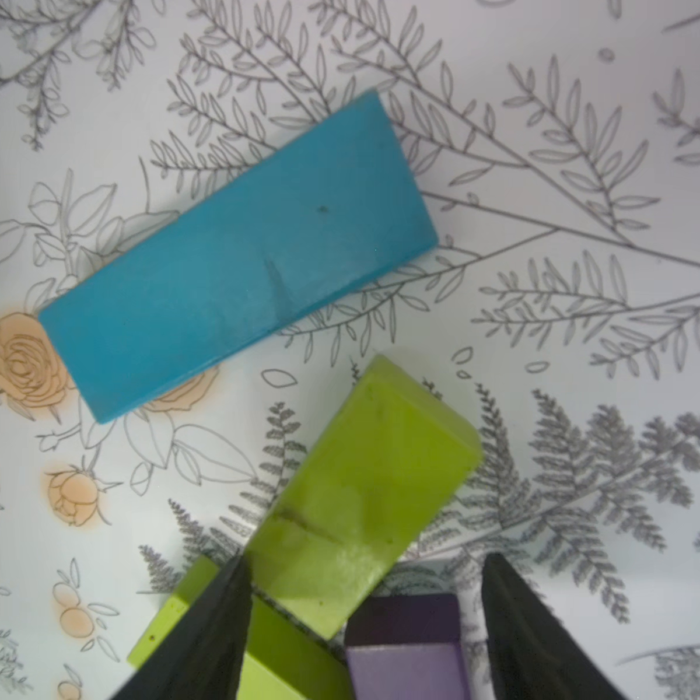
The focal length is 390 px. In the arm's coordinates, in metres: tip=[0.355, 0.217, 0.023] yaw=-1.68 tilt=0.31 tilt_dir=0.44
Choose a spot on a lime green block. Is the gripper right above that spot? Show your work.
Lime green block: at (396, 453)
Where the gripper would land: (362, 576)
Error right in the picture ≈ 0.008 m
Error up in the picture ≈ 0.032 m
Picture right, in the arm's axes = (cos(yaw), sin(yaw)) = (cos(-1.68), sin(-1.68)) = (-0.109, -0.994)
Picture up, in the arm's axes = (-sin(yaw), cos(yaw)) = (0.994, -0.109)
Move = error right × picture right + error up × picture up = 0.008 × (-0.109, -0.994) + 0.032 × (0.994, -0.109) = (0.031, -0.011) m
Target = tip + move = (0.355, 0.217) + (0.031, -0.011) = (0.386, 0.206) m
Distance to move = √(0.031² + (-0.011)²) = 0.033 m
Lined up (within 0.02 m)? 0.033 ≥ 0.02, so no
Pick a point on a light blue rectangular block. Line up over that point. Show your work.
Light blue rectangular block: at (318, 220)
Where the gripper would land: (362, 576)
Error right in the picture ≈ -0.009 m
Error up in the picture ≈ 0.078 m
Picture right, in the arm's axes = (cos(yaw), sin(yaw)) = (cos(-1.68), sin(-1.68)) = (-0.109, -0.994)
Picture up, in the arm's axes = (-sin(yaw), cos(yaw)) = (0.994, -0.109)
Move = error right × picture right + error up × picture up = -0.009 × (-0.109, -0.994) + 0.078 × (0.994, -0.109) = (0.079, 0.000) m
Target = tip + move = (0.355, 0.217) + (0.079, 0.000) = (0.434, 0.217) m
Distance to move = √(0.079² + 0.000²) = 0.079 m
Lined up already (within 0.02 m)? 0.079 ≥ 0.02, so no
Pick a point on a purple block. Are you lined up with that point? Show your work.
Purple block: at (403, 630)
Where the gripper would land: (362, 576)
Error right in the picture ≈ 0.011 m
Error up in the picture ≈ -0.014 m
Picture right, in the arm's axes = (cos(yaw), sin(yaw)) = (cos(-1.68), sin(-1.68)) = (-0.109, -0.994)
Picture up, in the arm's axes = (-sin(yaw), cos(yaw)) = (0.994, -0.109)
Move = error right × picture right + error up × picture up = 0.011 × (-0.109, -0.994) + (-0.014) × (0.994, -0.109) = (-0.015, -0.009) m
Target = tip + move = (0.355, 0.217) + (-0.015, -0.009) = (0.340, 0.208) m
Distance to move = √((-0.015)² + (-0.009)²) = 0.017 m
Lined up (within 0.02 m)? 0.017 < 0.02, so yes
